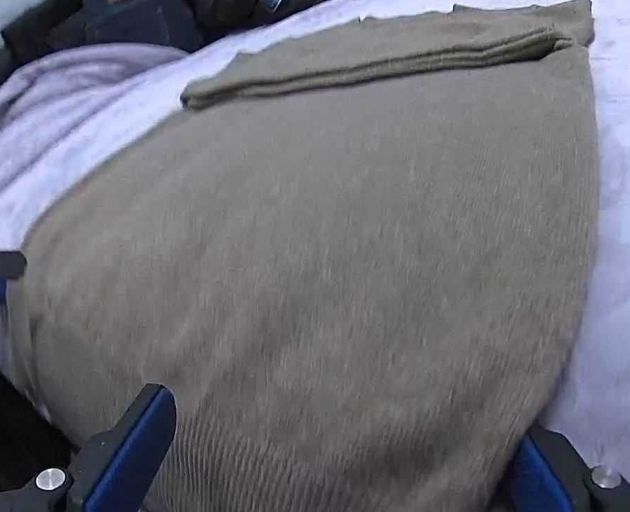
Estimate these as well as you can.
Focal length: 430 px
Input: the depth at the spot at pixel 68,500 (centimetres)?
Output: Its depth is about 6.2 cm.
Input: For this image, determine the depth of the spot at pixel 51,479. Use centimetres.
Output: The depth is 6.5 cm.
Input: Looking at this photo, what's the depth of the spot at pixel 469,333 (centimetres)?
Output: The spot at pixel 469,333 sits about 10.9 cm away.
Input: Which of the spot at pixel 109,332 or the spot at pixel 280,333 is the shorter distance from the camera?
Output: The spot at pixel 280,333 is closer to the camera.
